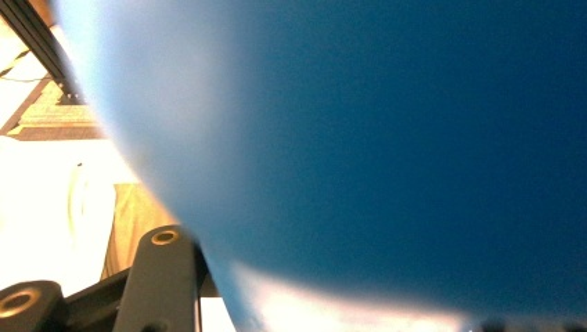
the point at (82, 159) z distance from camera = 46.5 in
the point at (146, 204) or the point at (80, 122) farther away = the point at (80, 122)
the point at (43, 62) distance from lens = 49.8 in
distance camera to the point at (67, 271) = 11.9 in
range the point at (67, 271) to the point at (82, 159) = 42.3 in
